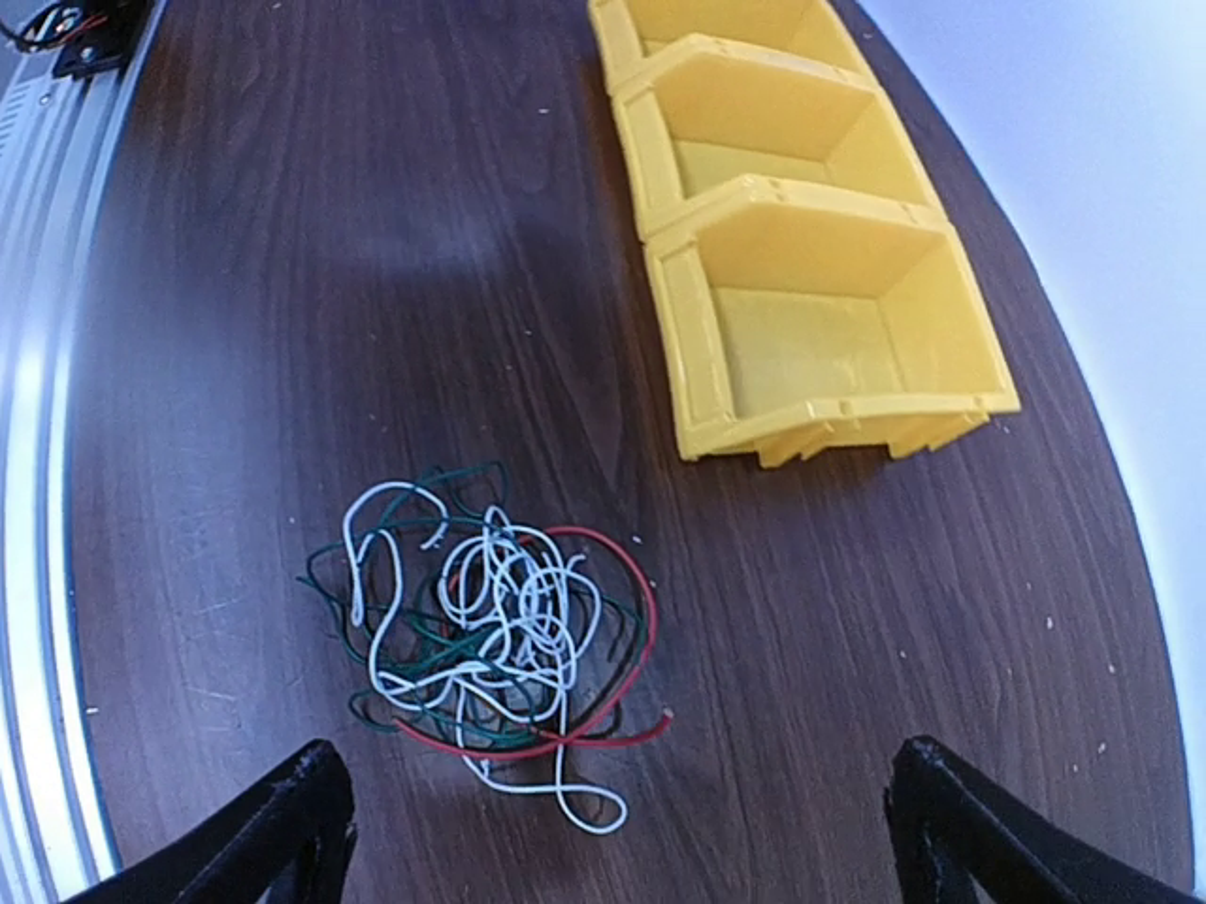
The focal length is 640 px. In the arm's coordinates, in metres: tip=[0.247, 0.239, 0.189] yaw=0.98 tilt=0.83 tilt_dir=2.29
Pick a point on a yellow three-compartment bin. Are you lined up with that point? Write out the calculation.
Yellow three-compartment bin: at (822, 315)
Going straight down, the gripper lands at: (510, 729)
Error right in the picture ≈ 0.177 m
Error up in the picture ≈ 0.227 m
Picture right, in the arm's axes = (cos(yaw), sin(yaw)) = (cos(0.98), sin(0.98)) = (0.557, 0.830)
Picture up, in the arm's axes = (-sin(yaw), cos(yaw)) = (-0.830, 0.557)
Move = error right × picture right + error up × picture up = 0.177 × (0.557, 0.830) + 0.227 × (-0.830, 0.557) = (-0.090, 0.273) m
New position = tip + move = (0.247, 0.239) + (-0.090, 0.273) = (0.157, 0.512) m
Length of the move = √((-0.090)² + 0.273²) = 0.287 m
Lined up (within 0.02 m)? 0.287 ≥ 0.02, so no
